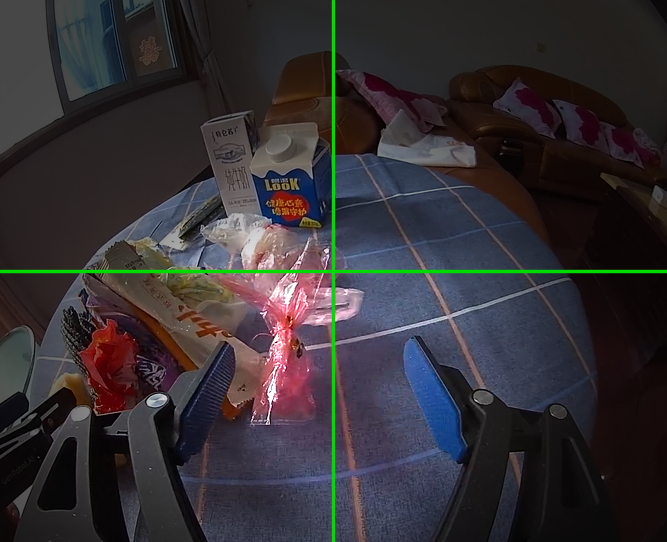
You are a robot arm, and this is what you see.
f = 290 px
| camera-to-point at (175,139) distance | 167cm |
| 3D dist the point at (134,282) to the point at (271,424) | 13cm |
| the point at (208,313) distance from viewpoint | 19cm |
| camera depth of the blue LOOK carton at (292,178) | 28cm |
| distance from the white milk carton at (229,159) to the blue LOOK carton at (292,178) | 8cm |
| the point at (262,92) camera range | 213cm |
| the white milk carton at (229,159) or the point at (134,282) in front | The point at (134,282) |
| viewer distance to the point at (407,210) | 32cm |
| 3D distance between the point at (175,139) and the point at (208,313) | 205cm |
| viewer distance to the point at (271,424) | 16cm |
